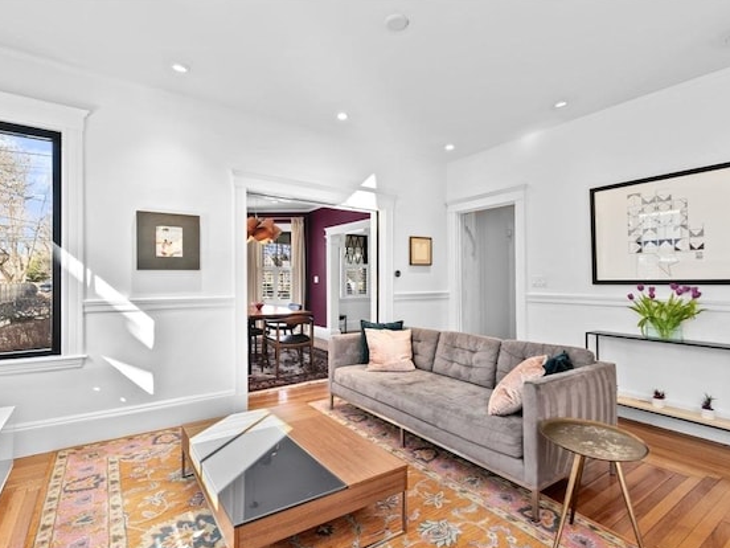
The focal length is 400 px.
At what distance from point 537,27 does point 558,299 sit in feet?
8.52

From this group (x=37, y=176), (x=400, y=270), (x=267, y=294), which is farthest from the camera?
(x=267, y=294)

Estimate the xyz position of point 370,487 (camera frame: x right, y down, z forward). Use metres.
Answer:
(0.03, 1.00, 1.87)

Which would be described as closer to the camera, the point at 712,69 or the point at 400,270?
the point at 712,69

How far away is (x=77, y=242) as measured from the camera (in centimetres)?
301

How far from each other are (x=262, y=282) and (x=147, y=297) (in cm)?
512

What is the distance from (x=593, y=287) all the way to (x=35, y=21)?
4.84 metres

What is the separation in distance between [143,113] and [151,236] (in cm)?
102

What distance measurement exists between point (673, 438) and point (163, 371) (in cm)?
419

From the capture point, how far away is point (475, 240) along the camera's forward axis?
18.9 ft

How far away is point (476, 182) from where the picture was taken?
5.04 meters

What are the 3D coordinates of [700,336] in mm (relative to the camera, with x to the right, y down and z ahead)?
(2696, 506, 3226)

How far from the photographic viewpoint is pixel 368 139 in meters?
4.63

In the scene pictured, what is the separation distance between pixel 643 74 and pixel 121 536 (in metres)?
4.59

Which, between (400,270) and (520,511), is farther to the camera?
(400,270)

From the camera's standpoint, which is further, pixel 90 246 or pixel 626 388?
pixel 626 388

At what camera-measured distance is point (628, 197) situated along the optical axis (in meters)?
3.63

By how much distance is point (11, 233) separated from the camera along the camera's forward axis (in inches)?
112

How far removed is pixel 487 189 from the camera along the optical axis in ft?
16.1

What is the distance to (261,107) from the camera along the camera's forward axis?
148 inches

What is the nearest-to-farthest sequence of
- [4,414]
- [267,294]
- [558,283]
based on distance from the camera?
1. [4,414]
2. [558,283]
3. [267,294]

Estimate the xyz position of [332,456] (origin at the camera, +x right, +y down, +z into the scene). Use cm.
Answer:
(-17, 96, 210)

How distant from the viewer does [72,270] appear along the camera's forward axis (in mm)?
2999
